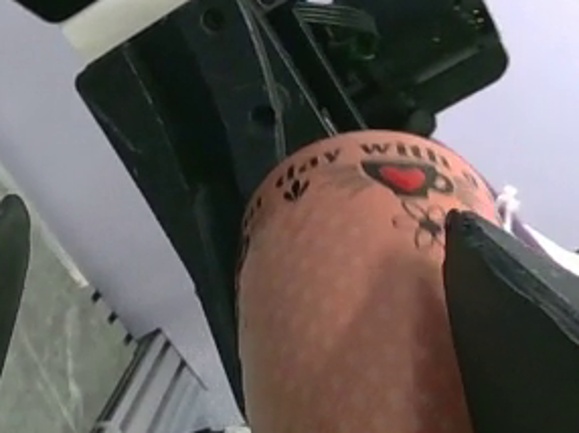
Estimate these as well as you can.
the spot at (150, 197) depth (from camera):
23.1 cm
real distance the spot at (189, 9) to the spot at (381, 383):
13.1 cm
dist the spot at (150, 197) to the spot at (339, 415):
10.9 cm
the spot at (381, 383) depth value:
14.2 cm
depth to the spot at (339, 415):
14.2 cm
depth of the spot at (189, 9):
22.7 cm
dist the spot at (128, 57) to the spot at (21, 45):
63.5 cm
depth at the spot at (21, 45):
80.9 cm
